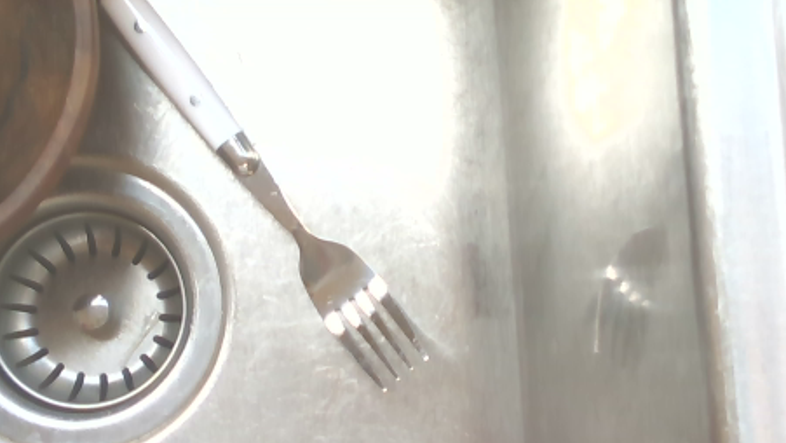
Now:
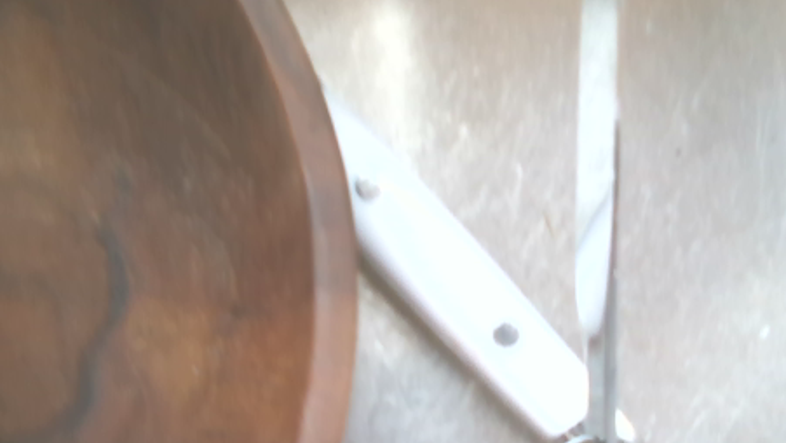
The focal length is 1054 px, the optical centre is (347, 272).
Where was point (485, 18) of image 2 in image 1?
out of view
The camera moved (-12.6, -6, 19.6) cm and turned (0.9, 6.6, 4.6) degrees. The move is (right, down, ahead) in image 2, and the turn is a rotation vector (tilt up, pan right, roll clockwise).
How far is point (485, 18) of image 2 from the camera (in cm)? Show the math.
Same point in image 1: out of view, so can't triangulate
Depth by eye ≈ 18.5 cm
